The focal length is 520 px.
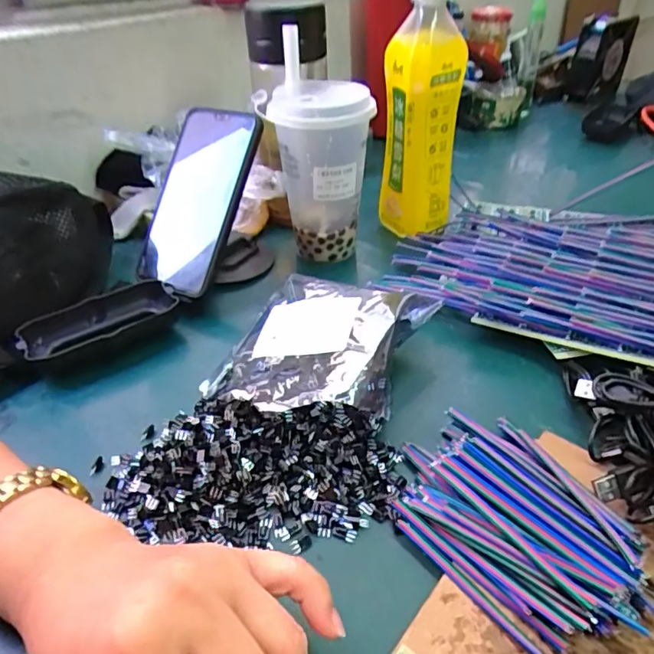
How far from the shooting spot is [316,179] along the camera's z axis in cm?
43.5

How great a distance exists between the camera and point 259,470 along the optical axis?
0.29 m

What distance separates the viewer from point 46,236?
0.44 meters

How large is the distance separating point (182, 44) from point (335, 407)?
40.3 cm

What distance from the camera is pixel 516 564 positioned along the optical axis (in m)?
0.24

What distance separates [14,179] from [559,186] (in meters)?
0.68

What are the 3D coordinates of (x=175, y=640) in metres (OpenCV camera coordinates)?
(-0.050, 0.103, 0.171)

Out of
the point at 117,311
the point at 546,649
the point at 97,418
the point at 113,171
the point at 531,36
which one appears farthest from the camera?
the point at 531,36

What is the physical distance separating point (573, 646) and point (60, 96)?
0.59m

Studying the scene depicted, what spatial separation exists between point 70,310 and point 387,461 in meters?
0.27

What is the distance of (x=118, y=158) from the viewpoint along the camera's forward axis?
1.720ft

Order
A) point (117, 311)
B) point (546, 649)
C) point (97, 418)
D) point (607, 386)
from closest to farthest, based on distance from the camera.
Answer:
point (546, 649) → point (607, 386) → point (97, 418) → point (117, 311)

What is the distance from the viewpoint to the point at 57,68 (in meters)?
0.49

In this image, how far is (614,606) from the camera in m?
0.22

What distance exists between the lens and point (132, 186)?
53.4cm

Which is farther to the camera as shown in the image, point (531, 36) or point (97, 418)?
point (531, 36)

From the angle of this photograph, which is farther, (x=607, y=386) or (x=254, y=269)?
(x=254, y=269)

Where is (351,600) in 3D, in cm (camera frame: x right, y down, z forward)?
(1.2, 13.1, 24.9)

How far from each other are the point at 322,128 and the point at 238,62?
0.17 m

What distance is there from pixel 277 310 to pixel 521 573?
0.23 meters

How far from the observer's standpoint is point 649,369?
0.33 metres

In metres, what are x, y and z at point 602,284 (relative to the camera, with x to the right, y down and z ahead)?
(0.208, -0.032, 0.393)

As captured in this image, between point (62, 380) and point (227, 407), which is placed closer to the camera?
point (227, 407)
